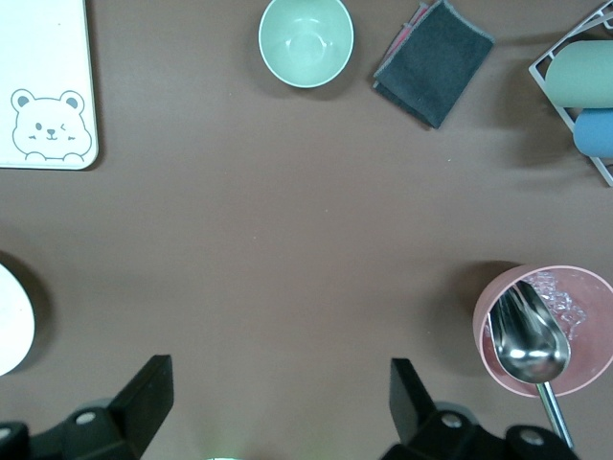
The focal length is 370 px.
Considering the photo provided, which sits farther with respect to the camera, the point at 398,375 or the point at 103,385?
the point at 103,385

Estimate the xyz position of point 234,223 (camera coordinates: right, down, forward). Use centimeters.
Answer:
(-11.3, -1.2, 56.3)

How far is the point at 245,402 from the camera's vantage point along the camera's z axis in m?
0.62

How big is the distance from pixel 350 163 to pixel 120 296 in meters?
0.42

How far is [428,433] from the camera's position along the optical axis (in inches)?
3.91

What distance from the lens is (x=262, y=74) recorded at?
51.8 cm

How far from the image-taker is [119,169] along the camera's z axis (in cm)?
54.7

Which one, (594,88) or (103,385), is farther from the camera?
(103,385)

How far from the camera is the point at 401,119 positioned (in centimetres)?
52.8

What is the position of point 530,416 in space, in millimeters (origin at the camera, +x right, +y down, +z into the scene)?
(374, 313, 620)

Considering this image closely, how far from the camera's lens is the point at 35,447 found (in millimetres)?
101

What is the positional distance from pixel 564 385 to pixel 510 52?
0.48 metres

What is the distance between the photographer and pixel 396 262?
572 mm

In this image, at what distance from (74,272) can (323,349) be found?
16.33 inches

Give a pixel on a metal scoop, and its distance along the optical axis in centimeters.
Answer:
[528,335], 52.8 centimeters

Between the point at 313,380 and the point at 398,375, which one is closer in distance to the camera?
the point at 398,375

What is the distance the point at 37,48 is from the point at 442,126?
57.9 cm

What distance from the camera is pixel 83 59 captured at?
0.51 m
